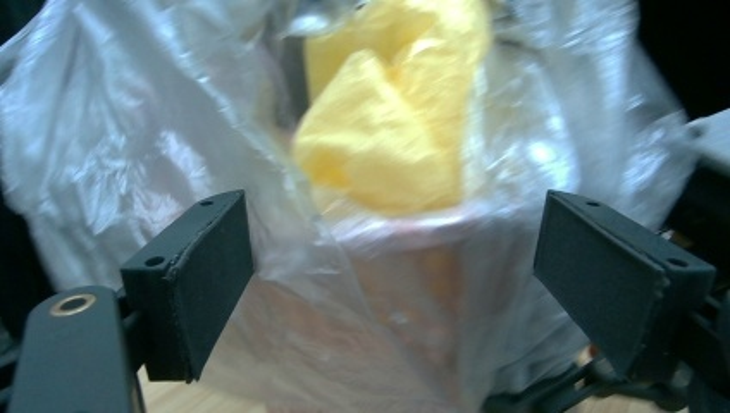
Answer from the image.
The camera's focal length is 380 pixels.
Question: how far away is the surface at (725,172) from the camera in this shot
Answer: Somewhere near 135 millimeters.

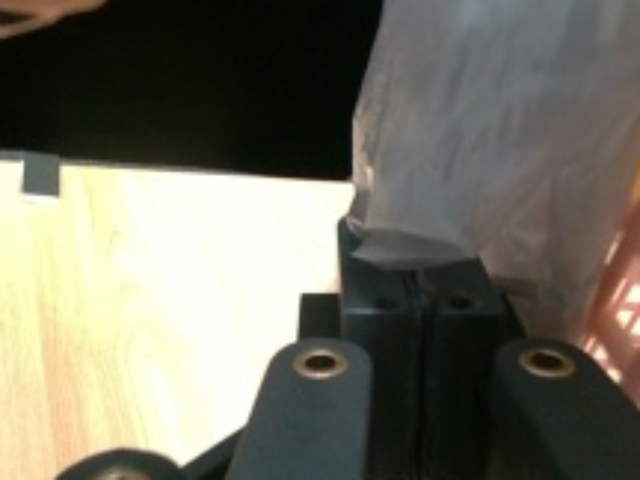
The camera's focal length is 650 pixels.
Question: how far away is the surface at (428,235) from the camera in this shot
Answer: Somewhere near 94 millimeters.

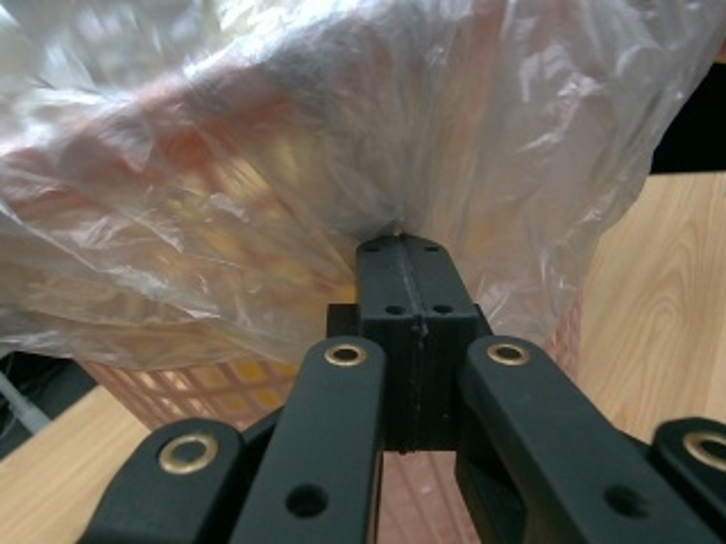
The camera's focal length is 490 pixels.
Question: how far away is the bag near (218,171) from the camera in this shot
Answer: Somewhere near 124 millimeters.

